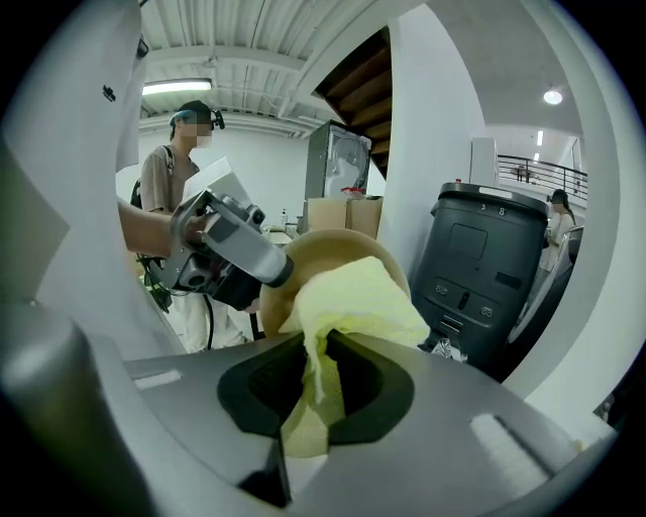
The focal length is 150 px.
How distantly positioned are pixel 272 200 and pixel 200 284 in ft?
10.225

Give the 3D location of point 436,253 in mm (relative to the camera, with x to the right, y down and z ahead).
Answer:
(548, -13, 628)

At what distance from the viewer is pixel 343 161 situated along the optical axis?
4.533ft

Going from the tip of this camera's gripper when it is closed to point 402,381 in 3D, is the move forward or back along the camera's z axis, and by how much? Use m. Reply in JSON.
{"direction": "back", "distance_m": 0.060}

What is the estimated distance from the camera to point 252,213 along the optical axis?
0.181 m

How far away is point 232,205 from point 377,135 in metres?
2.338

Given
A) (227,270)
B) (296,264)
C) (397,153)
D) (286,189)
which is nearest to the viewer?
(296,264)

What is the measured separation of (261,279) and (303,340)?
0.158ft

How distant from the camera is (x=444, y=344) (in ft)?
0.758

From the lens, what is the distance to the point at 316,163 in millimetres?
1489

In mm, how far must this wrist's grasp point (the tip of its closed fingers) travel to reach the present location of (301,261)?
55

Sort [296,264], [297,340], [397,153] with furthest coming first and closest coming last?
[397,153], [296,264], [297,340]

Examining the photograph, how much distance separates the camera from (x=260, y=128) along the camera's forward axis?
7.341 feet

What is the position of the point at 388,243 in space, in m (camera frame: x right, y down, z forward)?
(0.357, -0.069, 0.781)

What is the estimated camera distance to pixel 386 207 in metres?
0.762

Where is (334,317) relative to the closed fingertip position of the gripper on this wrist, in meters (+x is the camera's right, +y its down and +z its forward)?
(0.015, -0.013, -0.012)

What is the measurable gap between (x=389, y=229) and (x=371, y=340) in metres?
0.785

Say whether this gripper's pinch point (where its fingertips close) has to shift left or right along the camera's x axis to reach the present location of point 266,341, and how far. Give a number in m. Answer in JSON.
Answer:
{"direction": "left", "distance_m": 0.025}

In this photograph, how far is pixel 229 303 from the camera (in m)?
0.169

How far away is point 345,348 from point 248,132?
3.538 meters

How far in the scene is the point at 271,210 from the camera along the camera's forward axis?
9.670 ft

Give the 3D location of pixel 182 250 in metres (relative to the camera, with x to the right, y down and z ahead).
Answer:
(-0.143, -0.006, 0.123)

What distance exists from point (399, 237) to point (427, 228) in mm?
316

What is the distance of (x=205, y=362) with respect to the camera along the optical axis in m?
0.050

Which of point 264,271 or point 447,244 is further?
point 447,244

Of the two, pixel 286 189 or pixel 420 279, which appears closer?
pixel 420 279

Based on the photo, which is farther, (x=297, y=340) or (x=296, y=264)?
(x=296, y=264)
